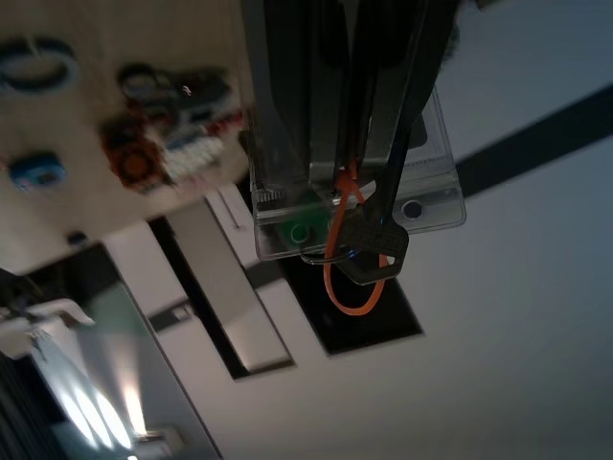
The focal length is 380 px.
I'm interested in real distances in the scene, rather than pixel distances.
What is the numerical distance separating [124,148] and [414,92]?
54.3 cm

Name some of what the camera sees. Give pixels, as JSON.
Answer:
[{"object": "keys", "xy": [369, 246]}]

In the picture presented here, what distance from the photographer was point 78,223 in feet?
2.820

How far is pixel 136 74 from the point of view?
1.399 ft

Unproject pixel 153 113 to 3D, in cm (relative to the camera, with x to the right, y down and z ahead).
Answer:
(-21.5, -17.3, 52.9)

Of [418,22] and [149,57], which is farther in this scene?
[149,57]

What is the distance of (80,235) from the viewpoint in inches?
37.46

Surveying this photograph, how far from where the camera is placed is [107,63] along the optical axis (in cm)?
38.9

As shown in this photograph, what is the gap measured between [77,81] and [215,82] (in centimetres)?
17.9

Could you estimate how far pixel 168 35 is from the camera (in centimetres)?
39.3

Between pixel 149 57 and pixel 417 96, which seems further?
pixel 149 57

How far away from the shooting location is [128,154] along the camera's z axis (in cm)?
53.1

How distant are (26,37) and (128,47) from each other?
0.092m

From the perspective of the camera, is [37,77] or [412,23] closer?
[412,23]

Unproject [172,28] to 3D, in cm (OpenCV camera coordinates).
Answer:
(-13.8, -21.5, 38.5)

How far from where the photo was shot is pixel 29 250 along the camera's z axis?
87.1cm

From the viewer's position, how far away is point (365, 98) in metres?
0.072

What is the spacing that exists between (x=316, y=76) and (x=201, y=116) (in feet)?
1.671
